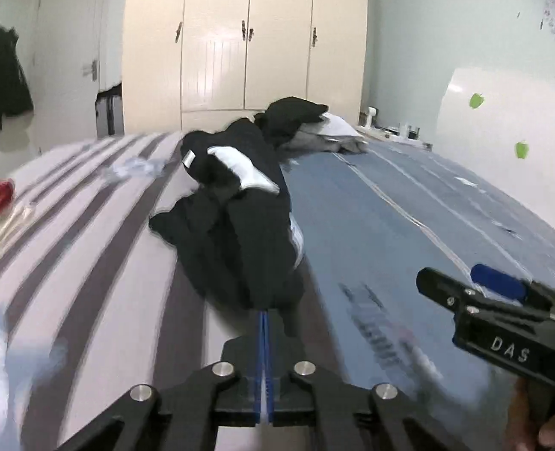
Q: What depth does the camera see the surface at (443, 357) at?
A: Around 20.0 centimeters.
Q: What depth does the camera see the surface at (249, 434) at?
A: Around 13.9 centimeters.
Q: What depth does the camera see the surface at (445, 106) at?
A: Around 115.3 centimeters.
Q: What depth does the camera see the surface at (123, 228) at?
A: Around 35.2 centimeters.
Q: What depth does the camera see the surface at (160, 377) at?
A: Around 16.9 centimeters.
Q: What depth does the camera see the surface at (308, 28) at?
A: Around 136.0 centimeters.
